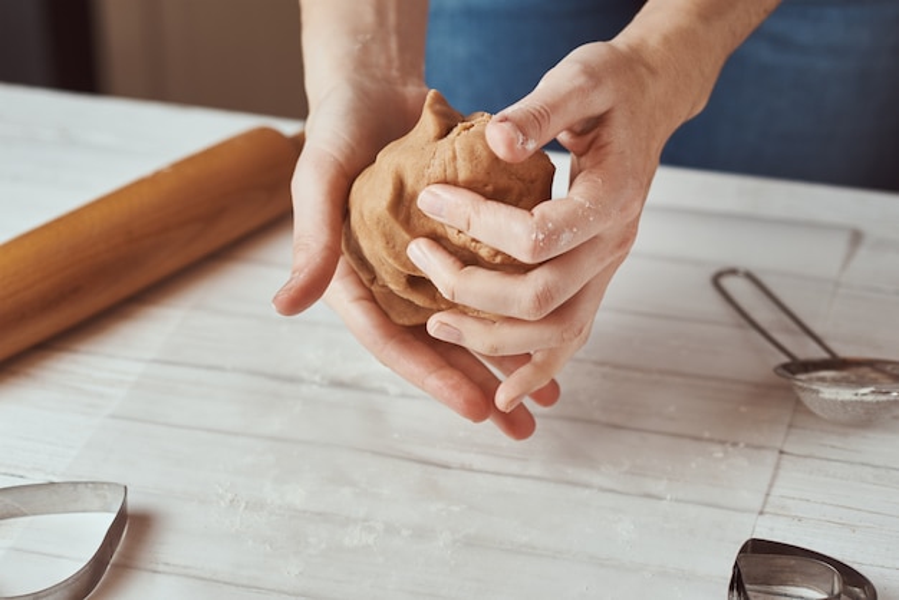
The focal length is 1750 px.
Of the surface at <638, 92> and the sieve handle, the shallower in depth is the surface at <638, 92>.
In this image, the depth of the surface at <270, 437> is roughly 81.3 cm.
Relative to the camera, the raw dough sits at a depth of 75.6 cm.
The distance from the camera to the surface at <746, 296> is 93.1 cm.
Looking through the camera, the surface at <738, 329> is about 90.2 cm away.
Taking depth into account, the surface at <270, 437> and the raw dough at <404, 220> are 13.0 cm apart.
